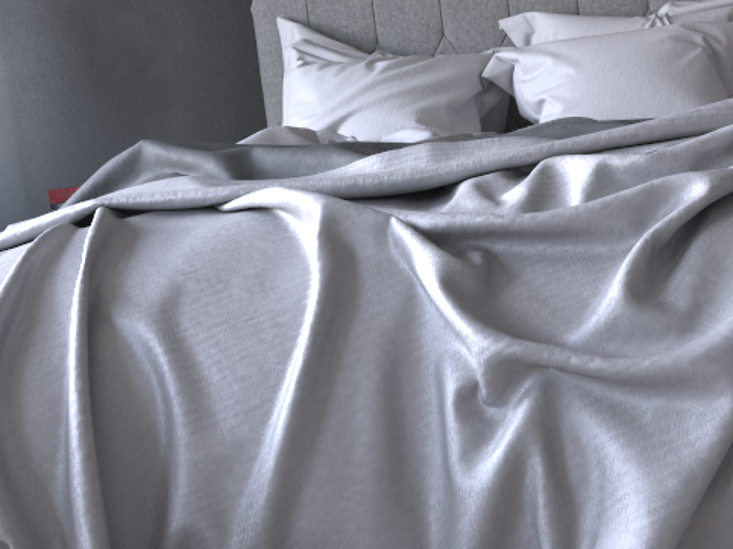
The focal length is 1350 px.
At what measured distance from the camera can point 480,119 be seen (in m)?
4.38

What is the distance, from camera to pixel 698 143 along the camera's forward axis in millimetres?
2111

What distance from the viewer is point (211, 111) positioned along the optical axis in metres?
4.92

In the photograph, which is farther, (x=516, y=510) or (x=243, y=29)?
(x=243, y=29)

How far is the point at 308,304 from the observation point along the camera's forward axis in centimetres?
212

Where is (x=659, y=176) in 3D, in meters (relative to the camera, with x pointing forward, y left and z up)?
(2.13, -0.47, 0.16)

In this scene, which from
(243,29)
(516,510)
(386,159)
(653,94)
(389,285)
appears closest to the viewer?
(516,510)

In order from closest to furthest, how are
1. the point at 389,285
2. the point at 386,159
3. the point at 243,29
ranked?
the point at 389,285, the point at 386,159, the point at 243,29

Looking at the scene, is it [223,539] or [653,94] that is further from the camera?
[653,94]

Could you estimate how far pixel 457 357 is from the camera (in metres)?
2.00

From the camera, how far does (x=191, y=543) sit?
201cm

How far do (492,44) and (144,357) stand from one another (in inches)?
105

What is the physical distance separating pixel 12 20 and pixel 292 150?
8.92ft

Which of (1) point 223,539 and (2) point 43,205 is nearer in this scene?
(1) point 223,539

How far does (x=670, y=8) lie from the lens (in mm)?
4336

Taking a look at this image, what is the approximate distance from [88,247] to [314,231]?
1.32 feet

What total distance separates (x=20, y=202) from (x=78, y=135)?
1.13ft

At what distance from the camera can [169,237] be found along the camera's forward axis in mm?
2354

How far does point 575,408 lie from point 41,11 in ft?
11.9

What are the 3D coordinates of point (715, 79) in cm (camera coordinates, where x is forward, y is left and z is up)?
(392, -103, 57)

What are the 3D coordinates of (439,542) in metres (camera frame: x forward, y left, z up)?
(1.96, -0.11, -0.39)

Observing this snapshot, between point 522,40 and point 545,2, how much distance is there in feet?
0.52

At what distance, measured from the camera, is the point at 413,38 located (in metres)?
4.56
